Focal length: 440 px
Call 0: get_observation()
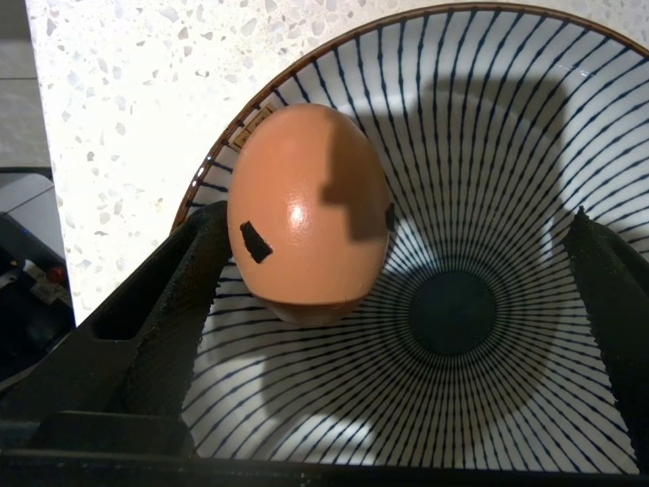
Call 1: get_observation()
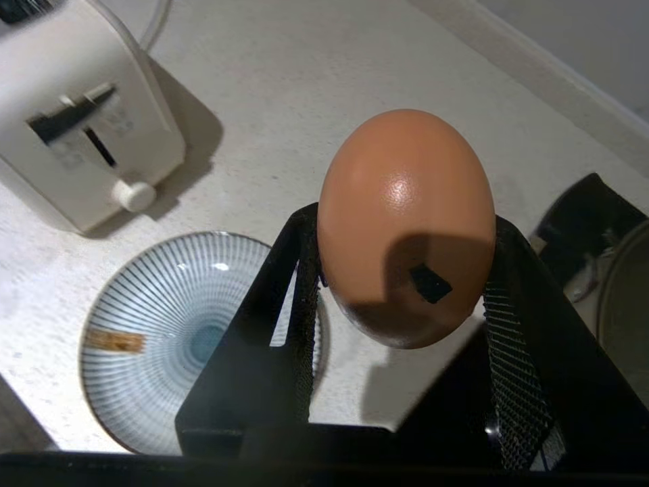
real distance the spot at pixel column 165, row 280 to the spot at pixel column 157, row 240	0.049 meters
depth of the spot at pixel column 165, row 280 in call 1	0.372 meters
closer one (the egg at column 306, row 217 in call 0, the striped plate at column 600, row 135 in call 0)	The egg
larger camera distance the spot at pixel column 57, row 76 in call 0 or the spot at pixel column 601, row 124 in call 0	The spot at pixel column 57, row 76 in call 0
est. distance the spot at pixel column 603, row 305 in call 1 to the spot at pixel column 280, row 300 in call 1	0.259 meters
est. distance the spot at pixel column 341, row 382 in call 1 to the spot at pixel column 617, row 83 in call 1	0.418 meters
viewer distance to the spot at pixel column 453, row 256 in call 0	0.132 meters
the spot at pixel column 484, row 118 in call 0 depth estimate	0.117 meters
